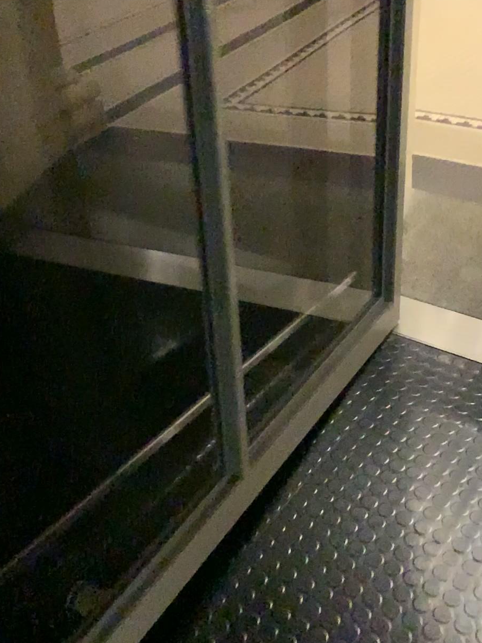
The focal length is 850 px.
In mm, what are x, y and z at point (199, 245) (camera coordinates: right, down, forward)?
(-61, -112, 1241)

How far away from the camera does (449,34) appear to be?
13.4ft

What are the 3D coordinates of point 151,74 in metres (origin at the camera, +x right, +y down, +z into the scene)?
(-0.12, -0.33, 1.10)

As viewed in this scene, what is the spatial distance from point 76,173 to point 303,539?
2.47 ft

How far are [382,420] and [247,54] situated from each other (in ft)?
2.62

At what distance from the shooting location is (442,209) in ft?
8.40

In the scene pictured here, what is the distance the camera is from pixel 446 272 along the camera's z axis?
7.29 ft

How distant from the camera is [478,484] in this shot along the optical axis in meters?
1.58

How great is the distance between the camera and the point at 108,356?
1.34 metres

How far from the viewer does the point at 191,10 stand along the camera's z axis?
3.49 feet

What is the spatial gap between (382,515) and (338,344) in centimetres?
42

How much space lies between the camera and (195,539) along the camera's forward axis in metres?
1.42

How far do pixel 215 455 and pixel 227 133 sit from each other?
550 mm

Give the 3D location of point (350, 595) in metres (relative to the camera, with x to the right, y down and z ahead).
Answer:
(0.18, 0.44, 1.41)

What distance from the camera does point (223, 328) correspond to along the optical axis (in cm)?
133

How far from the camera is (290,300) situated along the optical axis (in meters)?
1.63

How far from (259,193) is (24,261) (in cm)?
74
